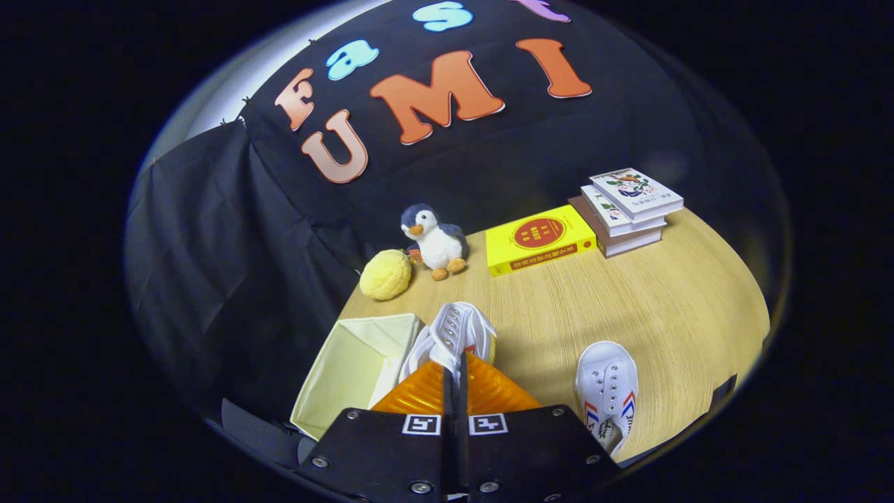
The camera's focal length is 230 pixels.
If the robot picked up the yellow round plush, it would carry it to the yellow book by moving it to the right in the frame.
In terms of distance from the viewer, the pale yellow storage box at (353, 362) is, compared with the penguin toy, closer.
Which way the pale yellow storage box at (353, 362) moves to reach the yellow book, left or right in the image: right.
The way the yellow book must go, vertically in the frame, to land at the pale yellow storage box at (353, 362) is down.
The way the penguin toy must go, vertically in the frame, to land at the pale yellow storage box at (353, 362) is down.
